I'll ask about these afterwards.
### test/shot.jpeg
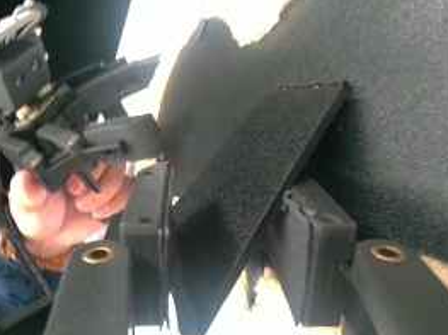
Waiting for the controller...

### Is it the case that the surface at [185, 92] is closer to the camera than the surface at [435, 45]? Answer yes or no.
No

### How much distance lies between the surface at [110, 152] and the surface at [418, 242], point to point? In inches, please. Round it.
6

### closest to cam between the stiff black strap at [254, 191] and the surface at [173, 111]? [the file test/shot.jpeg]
stiff black strap at [254, 191]

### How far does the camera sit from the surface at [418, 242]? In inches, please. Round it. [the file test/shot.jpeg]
3

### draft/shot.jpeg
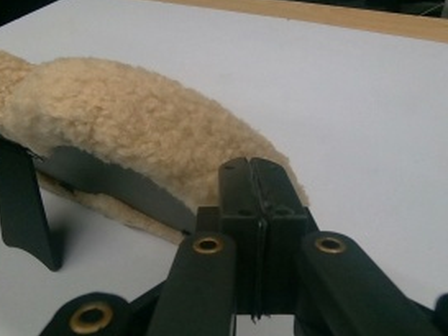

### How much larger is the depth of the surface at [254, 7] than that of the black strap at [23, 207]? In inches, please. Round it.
11

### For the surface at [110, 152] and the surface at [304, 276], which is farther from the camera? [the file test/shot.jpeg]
surface at [110, 152]

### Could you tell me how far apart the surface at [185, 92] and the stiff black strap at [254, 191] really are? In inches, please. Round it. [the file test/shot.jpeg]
7

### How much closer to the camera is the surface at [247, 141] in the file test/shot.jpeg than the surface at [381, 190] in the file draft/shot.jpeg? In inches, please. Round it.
4

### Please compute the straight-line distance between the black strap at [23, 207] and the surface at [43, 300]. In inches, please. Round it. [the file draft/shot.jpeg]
2

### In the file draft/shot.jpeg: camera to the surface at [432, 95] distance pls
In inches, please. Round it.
11

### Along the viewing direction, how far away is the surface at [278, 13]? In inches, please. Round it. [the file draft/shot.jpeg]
18

